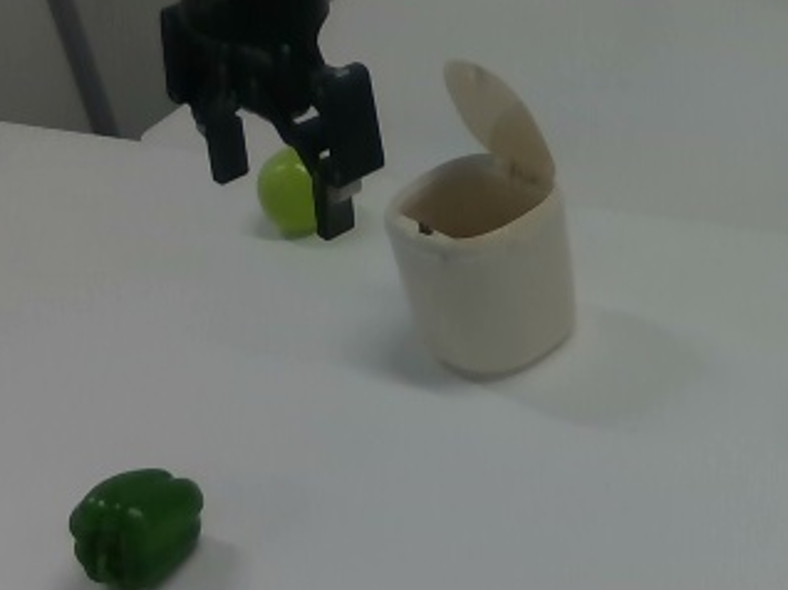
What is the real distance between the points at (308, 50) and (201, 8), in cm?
5.7
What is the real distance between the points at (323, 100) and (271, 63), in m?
0.04
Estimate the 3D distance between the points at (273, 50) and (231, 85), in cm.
5.3
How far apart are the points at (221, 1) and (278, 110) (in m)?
0.07
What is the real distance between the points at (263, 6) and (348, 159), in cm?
8.8
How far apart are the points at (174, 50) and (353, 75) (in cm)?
13.2
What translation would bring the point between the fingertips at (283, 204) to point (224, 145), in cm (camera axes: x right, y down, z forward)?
-3.6, -3.4, 0.8
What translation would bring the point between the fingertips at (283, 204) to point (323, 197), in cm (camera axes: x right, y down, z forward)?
3.1, -0.1, -4.8
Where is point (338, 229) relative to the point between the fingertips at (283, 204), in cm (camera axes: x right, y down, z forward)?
3.8, 1.6, -4.0
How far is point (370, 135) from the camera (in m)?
0.78
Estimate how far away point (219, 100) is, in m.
0.82
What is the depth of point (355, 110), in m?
0.78
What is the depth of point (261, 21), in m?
0.75
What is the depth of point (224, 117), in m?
0.86
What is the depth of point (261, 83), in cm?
78.4
